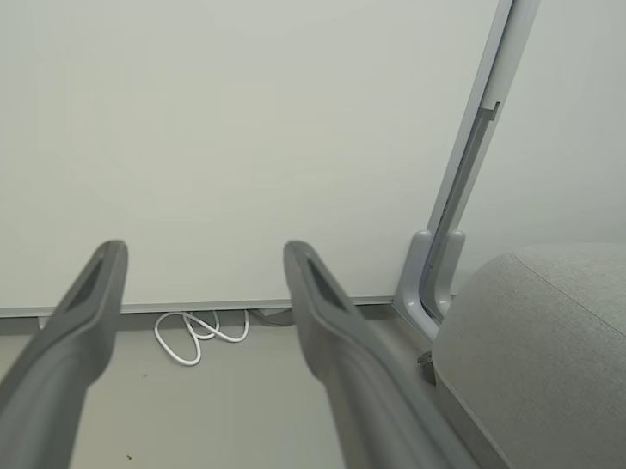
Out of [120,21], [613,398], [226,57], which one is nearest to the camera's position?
[613,398]

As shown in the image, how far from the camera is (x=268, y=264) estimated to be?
825 mm

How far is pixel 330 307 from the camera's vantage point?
0.08m

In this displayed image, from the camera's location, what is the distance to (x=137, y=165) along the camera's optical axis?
64.3cm

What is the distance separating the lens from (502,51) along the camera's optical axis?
2.591 ft

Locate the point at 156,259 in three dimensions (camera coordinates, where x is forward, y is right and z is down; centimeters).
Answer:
(73.4, -28.6, 4.8)

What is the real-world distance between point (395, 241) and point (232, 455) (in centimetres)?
51.1

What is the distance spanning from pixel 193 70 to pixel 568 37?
2.167 feet

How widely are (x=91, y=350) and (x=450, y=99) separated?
81.7cm

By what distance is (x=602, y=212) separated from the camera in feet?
3.46

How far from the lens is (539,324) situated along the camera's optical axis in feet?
1.85

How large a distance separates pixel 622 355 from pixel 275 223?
0.50 m

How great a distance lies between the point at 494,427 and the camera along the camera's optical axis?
0.60 metres

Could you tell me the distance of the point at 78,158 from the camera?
603mm

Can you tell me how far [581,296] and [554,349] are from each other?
0.07 meters

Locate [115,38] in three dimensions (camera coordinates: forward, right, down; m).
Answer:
(0.549, -0.280, -0.285)

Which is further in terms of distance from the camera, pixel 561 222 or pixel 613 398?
pixel 561 222

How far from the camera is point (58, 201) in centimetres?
62.0

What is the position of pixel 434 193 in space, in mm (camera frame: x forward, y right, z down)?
(881, 231, -80)

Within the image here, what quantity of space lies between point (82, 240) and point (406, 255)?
0.65 meters

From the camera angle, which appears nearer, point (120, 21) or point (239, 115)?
point (120, 21)

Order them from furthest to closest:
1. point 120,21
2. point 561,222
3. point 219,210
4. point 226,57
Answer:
point 561,222, point 219,210, point 226,57, point 120,21

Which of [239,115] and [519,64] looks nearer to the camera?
[239,115]
